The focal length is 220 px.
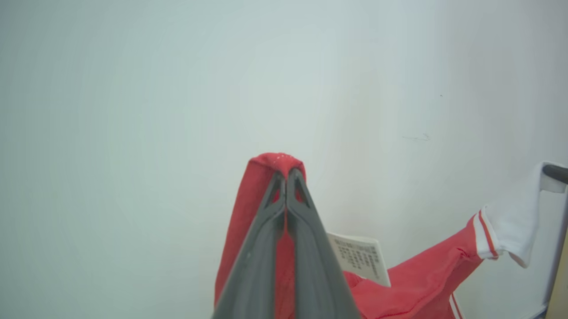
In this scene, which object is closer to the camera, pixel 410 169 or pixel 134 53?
pixel 134 53

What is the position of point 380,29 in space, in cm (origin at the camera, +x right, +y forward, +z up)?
(23.4, 50.8, 29.4)

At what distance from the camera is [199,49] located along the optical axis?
38.0cm

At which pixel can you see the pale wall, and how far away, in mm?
(132,88), 362 mm

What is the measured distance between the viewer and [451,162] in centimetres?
52.1

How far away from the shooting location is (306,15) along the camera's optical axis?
46.1 cm

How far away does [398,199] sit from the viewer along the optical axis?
47.6 cm

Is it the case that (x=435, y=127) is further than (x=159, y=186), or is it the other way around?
(x=435, y=127)

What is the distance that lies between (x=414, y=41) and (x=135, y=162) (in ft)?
2.16

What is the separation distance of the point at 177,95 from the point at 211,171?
0.459ft

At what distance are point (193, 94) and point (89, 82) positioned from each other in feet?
0.56

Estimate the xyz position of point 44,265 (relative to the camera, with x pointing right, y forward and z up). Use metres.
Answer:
(-0.329, 0.280, -0.156)

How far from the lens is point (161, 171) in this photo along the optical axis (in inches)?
14.07

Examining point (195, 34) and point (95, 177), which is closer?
point (95, 177)

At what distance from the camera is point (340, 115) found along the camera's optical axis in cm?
42.7

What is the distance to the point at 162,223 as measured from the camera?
0.34 m

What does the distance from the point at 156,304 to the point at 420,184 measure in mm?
560

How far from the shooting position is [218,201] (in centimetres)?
36.2

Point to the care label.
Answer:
(357, 256)
